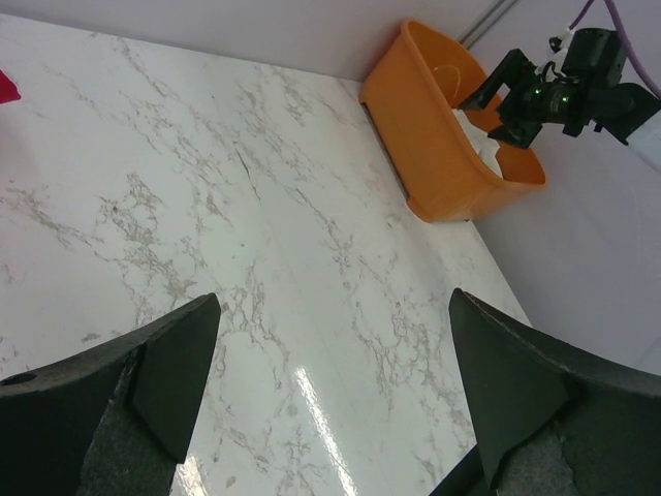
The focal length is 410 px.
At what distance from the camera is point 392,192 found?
75.4cm

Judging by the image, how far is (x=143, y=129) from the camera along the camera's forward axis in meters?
0.494

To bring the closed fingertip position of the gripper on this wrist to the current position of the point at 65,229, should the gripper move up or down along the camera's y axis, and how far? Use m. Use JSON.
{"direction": "up", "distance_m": 0.038}

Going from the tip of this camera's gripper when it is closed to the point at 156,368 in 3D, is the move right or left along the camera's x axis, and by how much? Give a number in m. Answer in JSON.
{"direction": "left", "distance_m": 0.042}

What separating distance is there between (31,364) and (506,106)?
2.239ft

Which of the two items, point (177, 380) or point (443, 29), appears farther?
point (443, 29)

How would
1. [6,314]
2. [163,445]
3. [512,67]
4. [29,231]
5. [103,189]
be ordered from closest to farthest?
[163,445] < [6,314] < [29,231] < [103,189] < [512,67]

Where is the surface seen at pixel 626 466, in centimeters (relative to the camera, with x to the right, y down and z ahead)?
(4.4, 3.3, 6.1)

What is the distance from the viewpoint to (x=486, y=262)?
2.766ft

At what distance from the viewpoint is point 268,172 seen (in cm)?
58.7

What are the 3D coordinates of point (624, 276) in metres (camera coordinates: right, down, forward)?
(0.539, 0.050, 0.749)

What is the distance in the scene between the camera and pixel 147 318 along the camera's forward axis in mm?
395

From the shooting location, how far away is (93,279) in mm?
382

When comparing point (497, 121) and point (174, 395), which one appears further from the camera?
point (497, 121)

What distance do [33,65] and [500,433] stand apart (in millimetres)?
573

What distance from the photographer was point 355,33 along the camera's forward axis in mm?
741

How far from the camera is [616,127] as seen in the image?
506 mm

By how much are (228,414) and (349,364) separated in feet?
0.557

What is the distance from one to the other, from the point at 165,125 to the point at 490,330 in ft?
1.699

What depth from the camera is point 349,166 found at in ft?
2.336

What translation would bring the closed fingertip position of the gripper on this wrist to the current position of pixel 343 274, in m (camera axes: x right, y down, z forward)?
(0.012, 0.017, 0.432)

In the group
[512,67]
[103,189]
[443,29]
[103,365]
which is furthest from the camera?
[443,29]

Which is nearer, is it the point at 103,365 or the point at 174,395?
the point at 103,365

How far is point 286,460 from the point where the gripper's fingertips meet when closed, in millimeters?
331

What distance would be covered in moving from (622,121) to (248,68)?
553mm

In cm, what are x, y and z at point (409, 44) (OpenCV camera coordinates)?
(12.8, -36.0, 70.6)

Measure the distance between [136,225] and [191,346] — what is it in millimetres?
360
